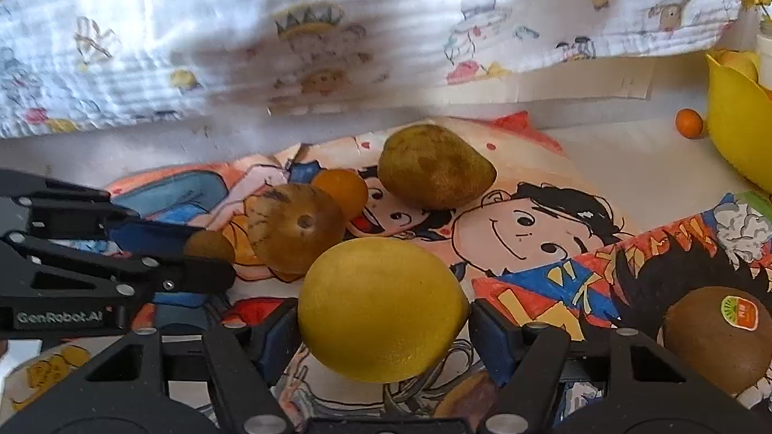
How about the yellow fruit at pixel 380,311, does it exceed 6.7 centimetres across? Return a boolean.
False
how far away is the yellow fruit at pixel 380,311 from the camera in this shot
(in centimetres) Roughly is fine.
11
